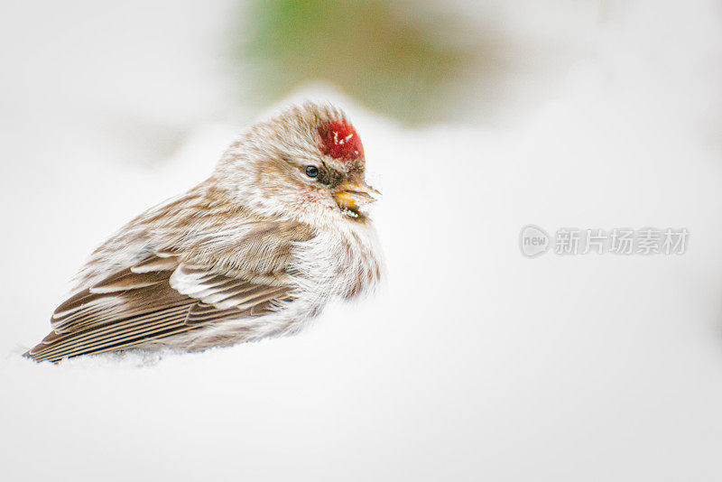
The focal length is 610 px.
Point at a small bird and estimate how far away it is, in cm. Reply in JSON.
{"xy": [234, 248], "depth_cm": 15.1}
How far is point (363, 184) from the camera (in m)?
0.159
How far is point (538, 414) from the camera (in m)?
0.180
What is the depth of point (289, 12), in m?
0.156
